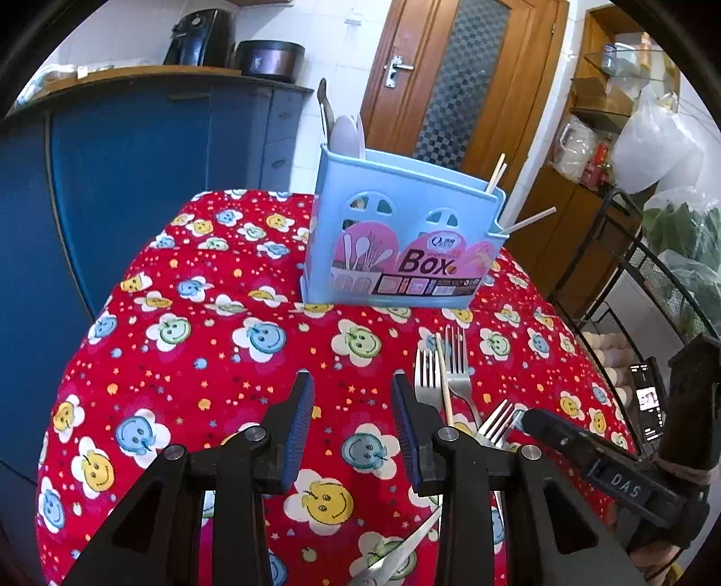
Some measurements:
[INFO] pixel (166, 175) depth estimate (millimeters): 480
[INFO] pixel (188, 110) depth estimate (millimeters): 438
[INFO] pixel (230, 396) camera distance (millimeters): 165
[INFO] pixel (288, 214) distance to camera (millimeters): 381
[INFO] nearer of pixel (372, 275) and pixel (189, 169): pixel (372, 275)
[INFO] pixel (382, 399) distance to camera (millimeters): 193
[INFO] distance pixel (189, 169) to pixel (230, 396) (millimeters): 665
